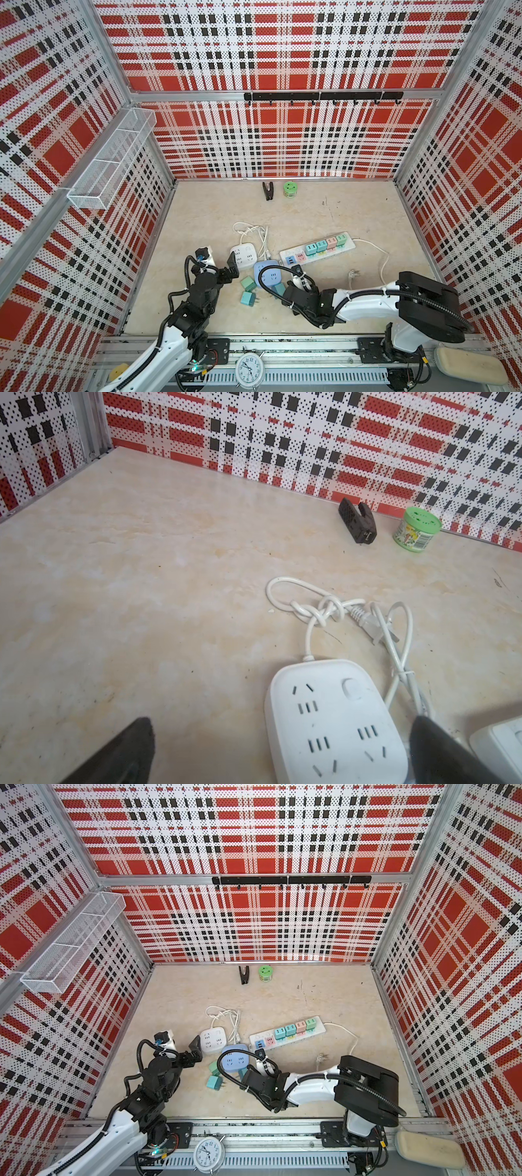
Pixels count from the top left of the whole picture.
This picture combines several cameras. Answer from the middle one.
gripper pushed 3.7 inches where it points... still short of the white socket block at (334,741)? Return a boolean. false
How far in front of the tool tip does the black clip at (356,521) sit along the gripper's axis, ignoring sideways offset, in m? 0.399 metres
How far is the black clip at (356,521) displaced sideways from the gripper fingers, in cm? right by 13.9 centimetres
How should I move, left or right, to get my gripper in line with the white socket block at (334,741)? right
